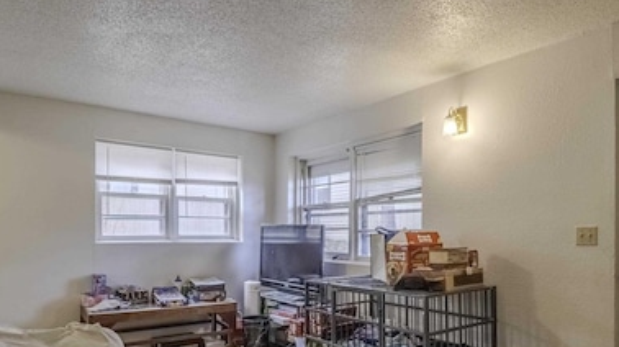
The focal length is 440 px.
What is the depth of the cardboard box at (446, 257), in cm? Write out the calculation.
Edges: (428, 257), (470, 257)
Physical span ≈ 26.9 cm
Apparent span = 470 − 428 = 42 px
Depth = focal length × physical span / apparent span = 440 × 26.9 / 42 = 281.8 cm
